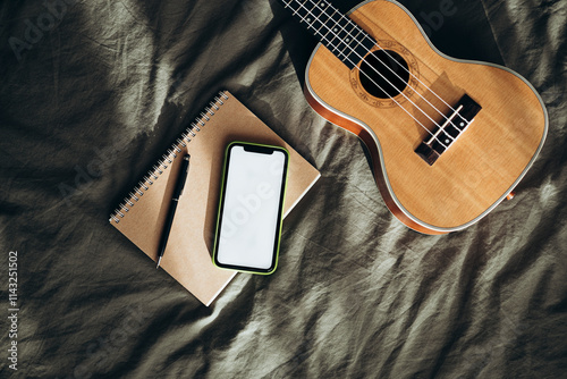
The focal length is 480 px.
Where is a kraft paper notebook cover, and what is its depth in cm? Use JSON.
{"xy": [199, 195], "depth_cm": 57.9}
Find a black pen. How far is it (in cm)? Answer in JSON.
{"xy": [174, 207], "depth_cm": 57.0}
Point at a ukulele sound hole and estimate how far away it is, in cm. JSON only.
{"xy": [383, 74], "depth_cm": 55.9}
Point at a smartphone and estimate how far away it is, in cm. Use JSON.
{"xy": [251, 208], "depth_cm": 57.4}
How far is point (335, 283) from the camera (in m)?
0.59
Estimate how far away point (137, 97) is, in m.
0.58
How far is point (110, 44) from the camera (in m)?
0.58
